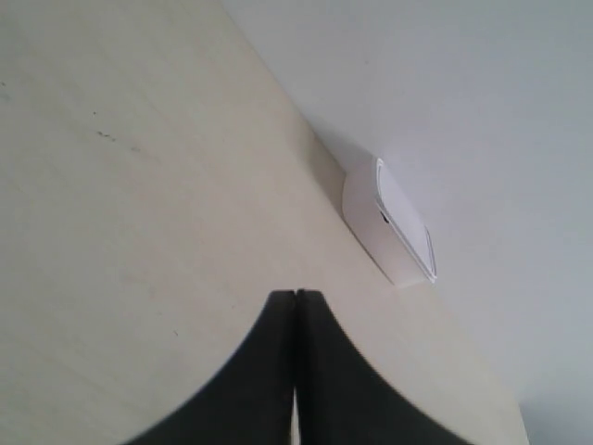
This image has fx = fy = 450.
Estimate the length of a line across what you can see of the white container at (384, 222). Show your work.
Physical size ≈ 21.1 cm
Edge pixels: (349, 166), (422, 281)
Size in the image = sqrt((422 - 349)^2 + (281 - 166)^2) = 136 px
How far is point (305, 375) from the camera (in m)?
0.088
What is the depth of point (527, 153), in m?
0.679
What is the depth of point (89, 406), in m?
0.238
